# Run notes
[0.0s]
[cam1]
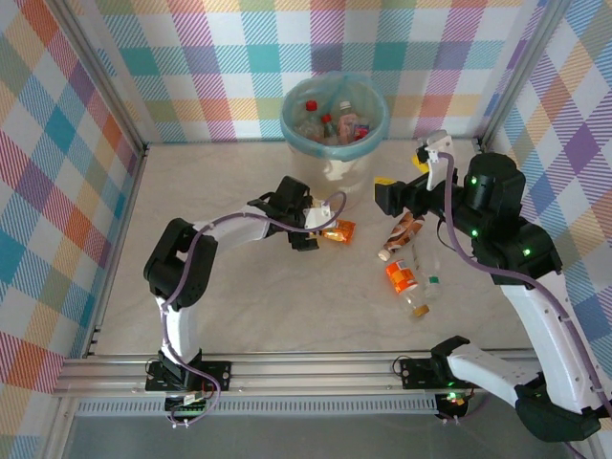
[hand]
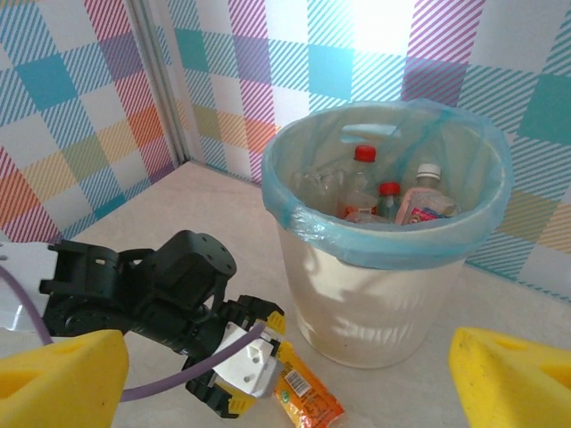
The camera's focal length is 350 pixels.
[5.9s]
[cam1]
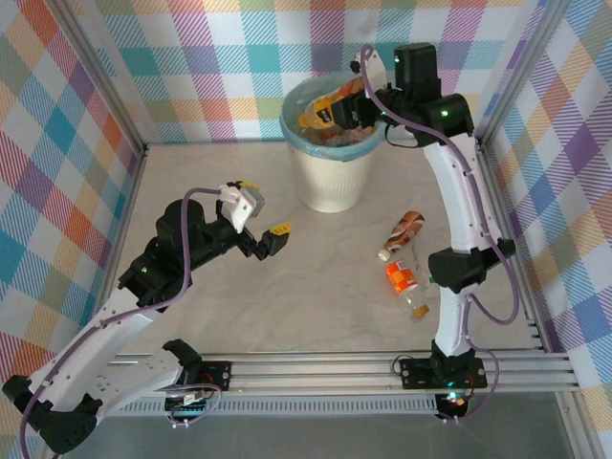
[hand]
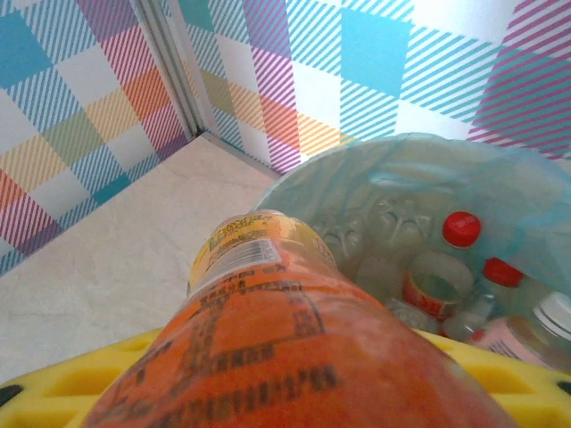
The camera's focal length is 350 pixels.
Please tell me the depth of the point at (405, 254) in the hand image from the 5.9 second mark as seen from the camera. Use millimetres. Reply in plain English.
Looking through the camera, the point at (405, 254) in the hand image from the 5.9 second mark is about 365mm away.

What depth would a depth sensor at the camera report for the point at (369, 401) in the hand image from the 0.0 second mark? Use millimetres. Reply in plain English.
Relative to the camera, the point at (369, 401) in the hand image from the 0.0 second mark sits at a depth of 479mm.

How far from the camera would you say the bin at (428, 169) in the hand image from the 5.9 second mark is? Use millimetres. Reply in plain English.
The depth of the bin at (428, 169) in the hand image from the 5.9 second mark is 322mm.

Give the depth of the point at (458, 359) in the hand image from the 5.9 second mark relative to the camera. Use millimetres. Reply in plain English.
From the lens, the point at (458, 359) in the hand image from the 5.9 second mark is about 71mm away.

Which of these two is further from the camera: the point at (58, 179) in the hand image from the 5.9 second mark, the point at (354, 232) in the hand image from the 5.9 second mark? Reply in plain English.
Given the point at (58, 179) in the hand image from the 5.9 second mark and the point at (354, 232) in the hand image from the 5.9 second mark, the farther one from the lens is the point at (58, 179) in the hand image from the 5.9 second mark.

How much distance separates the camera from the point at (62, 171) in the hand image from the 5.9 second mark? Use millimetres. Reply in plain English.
In camera coordinates, the point at (62, 171) in the hand image from the 5.9 second mark has a depth of 696mm.

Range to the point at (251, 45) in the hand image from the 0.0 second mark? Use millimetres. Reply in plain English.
The point at (251, 45) in the hand image from the 0.0 second mark is at a depth of 678mm.

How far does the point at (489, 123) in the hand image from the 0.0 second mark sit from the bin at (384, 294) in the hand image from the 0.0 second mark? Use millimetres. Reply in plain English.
As the crow flies, the bin at (384, 294) in the hand image from the 0.0 second mark to the point at (489, 123) in the hand image from the 0.0 second mark is 243mm.

